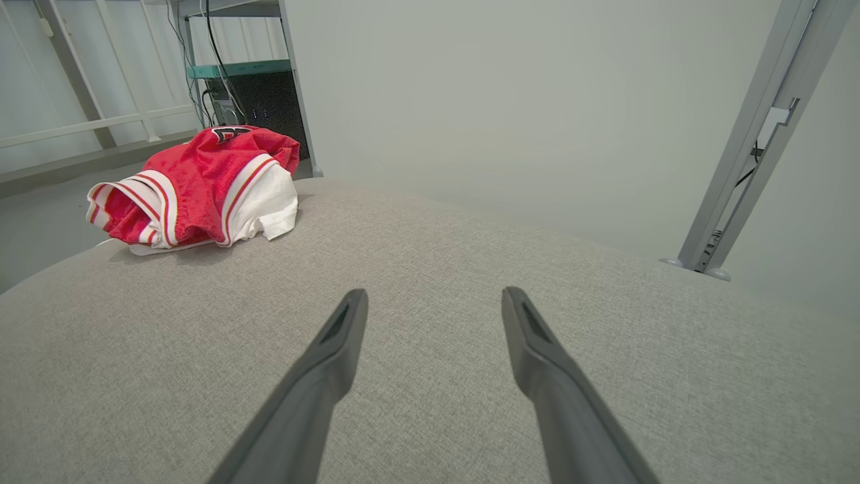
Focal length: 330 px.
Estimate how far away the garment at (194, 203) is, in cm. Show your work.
True span ≈ 10.9 cm
Edges: (188, 142), (199, 245)
Span in the image = √((199 − 188)² + (245 − 142)²) = 104 px
Distance from the camera = focal length × true span ÷ span in the image = 330 × 10.9 ÷ 104 = 34.6 cm
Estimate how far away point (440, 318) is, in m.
0.237
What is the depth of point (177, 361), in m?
0.218
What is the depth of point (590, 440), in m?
0.061
